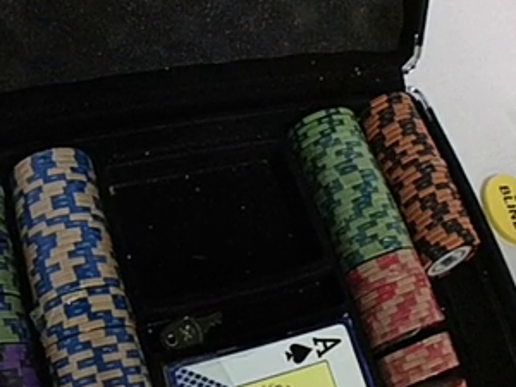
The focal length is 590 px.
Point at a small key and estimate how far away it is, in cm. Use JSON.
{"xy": [183, 334], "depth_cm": 27.1}
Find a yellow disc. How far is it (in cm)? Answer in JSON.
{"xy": [511, 205], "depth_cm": 34.3}
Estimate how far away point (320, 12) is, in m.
0.295
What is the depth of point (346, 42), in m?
0.311
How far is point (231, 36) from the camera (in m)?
0.288
